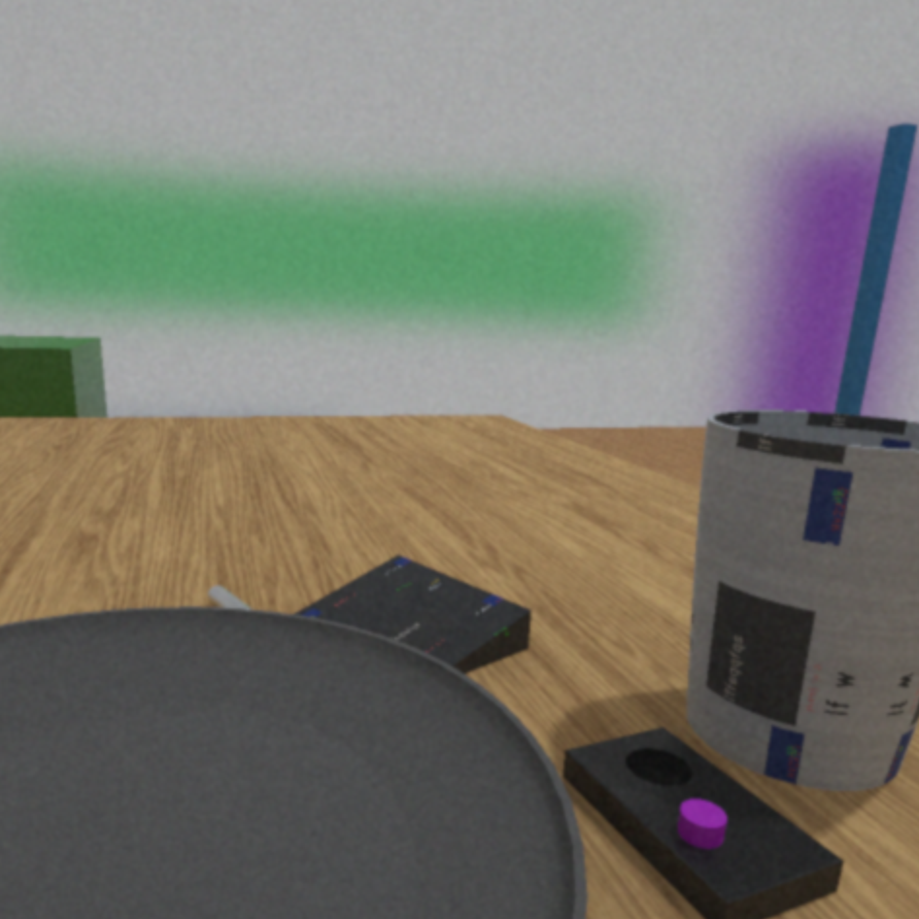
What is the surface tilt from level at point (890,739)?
85°
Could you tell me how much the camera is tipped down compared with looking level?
11°
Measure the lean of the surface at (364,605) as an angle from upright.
75°
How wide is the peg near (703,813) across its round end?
1 centimeter
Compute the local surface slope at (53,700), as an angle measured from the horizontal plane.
17°
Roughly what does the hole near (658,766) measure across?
2 centimeters
